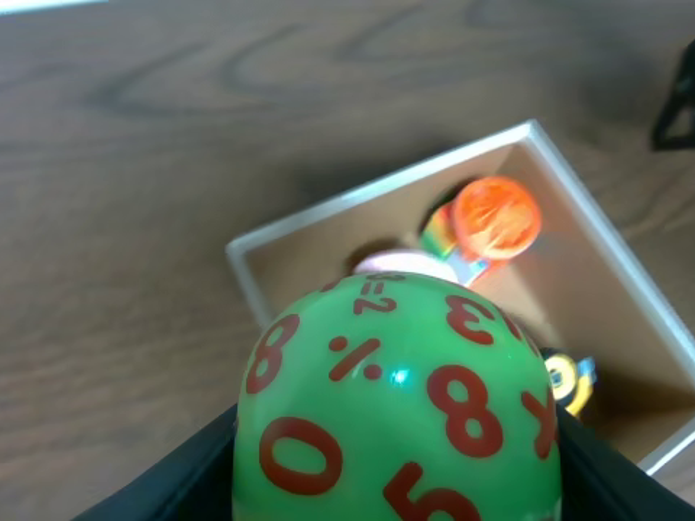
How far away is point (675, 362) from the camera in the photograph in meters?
0.229

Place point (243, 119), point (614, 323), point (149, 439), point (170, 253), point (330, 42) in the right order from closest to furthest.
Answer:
point (614, 323) < point (149, 439) < point (170, 253) < point (243, 119) < point (330, 42)

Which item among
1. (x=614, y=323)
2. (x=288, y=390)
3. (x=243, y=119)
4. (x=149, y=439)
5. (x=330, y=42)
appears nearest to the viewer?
(x=288, y=390)

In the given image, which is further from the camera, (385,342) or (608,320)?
(608,320)

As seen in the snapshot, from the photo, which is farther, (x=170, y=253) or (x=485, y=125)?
(x=485, y=125)

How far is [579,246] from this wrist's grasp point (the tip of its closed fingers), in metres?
0.213

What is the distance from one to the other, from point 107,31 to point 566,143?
389 mm

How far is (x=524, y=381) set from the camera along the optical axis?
0.074 m

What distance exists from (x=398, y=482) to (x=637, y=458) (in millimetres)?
208

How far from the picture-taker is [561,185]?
10.08 inches

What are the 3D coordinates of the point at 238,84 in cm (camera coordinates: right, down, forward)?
(-8.6, -14.0, 38.2)

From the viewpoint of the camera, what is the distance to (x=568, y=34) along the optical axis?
0.444 metres

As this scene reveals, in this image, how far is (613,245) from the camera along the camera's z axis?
24.1 centimetres

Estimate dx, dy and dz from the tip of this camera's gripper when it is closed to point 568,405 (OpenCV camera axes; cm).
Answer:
(11.2, 4.5, 14.9)

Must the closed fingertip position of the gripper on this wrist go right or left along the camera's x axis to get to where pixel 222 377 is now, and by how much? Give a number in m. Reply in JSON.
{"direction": "left", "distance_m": 0.085}

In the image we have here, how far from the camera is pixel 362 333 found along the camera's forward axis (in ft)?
0.245

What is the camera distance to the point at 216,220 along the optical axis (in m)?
0.338

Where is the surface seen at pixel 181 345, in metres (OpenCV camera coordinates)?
(-0.103, 0.053, 0.304)

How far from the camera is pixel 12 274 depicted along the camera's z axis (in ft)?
1.025

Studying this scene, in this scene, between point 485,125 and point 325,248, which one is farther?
point 485,125

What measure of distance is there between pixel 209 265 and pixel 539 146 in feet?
0.730

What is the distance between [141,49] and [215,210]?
156 mm

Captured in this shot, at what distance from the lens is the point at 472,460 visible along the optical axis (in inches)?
2.53

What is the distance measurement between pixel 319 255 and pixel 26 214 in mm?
200

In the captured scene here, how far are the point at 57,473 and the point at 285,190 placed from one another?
0.721 ft

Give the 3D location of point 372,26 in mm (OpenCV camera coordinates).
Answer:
(23, -210, 420)

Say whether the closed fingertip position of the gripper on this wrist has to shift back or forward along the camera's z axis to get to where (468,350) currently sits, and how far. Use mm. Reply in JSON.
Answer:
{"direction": "back", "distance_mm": 22}
